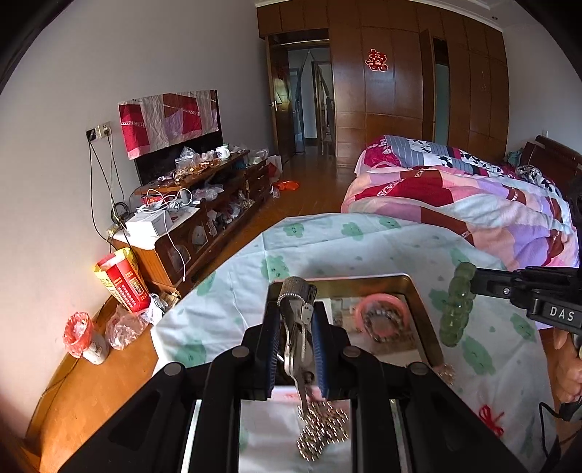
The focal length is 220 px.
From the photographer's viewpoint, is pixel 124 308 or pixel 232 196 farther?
pixel 232 196

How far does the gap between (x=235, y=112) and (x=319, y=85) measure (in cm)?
274.1

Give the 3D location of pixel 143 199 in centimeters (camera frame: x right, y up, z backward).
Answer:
(-94.4, 32.2, -115.6)

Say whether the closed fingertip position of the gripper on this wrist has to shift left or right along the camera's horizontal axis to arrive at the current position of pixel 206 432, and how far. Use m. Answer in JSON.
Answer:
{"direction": "left", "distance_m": 0.023}

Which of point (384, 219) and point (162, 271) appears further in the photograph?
point (162, 271)

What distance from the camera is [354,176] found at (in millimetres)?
2759

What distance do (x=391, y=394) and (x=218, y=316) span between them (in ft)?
0.907

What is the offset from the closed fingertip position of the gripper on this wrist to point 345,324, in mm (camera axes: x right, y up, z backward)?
(70, -64, -152)

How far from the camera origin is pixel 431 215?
55.6cm

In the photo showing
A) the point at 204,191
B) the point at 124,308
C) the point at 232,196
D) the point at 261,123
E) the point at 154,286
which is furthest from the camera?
the point at 261,123

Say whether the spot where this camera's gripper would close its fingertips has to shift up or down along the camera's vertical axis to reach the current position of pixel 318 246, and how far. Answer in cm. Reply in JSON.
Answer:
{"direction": "up", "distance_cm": 4.2}

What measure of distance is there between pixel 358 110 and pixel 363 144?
494 millimetres

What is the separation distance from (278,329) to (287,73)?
4.039m

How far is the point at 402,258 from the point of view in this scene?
14.91 inches

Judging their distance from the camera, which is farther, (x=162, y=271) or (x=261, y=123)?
(x=261, y=123)

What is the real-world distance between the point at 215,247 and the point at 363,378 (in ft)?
4.698

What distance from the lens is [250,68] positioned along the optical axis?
199.4 centimetres

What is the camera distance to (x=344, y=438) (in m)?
0.159

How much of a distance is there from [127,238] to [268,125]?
2.496m

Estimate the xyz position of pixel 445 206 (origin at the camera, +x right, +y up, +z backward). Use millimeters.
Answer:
(544, 158, -658)

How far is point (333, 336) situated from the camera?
0.091 metres

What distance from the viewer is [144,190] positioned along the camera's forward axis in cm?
111.2

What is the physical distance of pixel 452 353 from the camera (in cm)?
21.6

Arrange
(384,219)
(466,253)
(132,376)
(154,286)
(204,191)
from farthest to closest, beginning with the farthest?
1. (204,191)
2. (154,286)
3. (132,376)
4. (384,219)
5. (466,253)

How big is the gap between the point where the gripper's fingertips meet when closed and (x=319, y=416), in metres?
0.149

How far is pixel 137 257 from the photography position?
3.368ft

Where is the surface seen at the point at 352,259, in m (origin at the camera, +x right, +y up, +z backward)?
(0.105, -0.016, -0.390)
